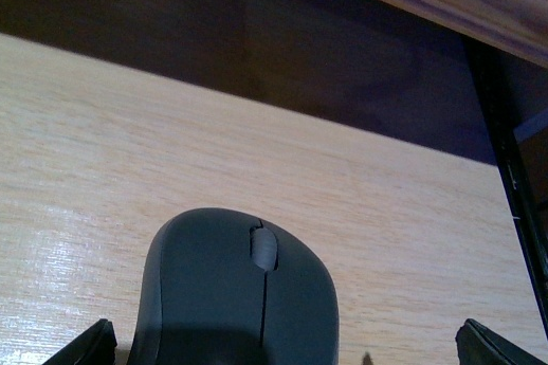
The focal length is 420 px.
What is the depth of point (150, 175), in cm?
14.9
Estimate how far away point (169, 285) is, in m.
0.098
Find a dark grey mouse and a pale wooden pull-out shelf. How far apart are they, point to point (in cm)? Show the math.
Dark grey mouse: pixel (227, 344), depth: about 9.2 cm
Pale wooden pull-out shelf: pixel (48, 163), depth: about 13.7 cm
Difference in the image plane: about 7.8 cm
Depth difference = 13.7 - 9.2 = 4.5 cm
Distance = sqrt(difference in the image plane^2 + depth difference^2) = sqrt(7.8^2 + 4.5^2) = 9.0 cm
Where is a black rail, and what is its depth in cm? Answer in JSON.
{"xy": [517, 185], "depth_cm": 21.6}
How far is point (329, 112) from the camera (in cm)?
19.6
